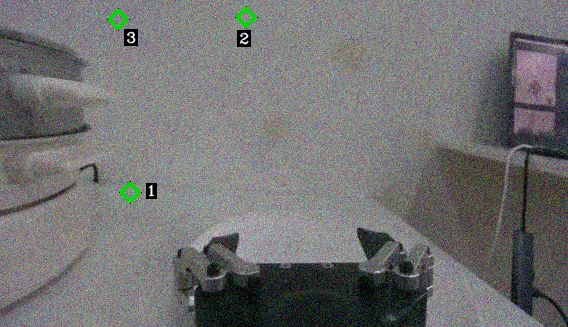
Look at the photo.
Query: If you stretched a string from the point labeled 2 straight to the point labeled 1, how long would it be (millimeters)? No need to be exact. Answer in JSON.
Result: {"estimate_mm": 423}
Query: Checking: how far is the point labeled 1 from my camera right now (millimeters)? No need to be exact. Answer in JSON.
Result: {"estimate_mm": 570}
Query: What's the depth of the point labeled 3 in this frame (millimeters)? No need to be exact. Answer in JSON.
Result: {"estimate_mm": 565}
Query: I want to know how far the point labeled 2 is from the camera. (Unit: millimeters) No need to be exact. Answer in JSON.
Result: {"estimate_mm": 600}
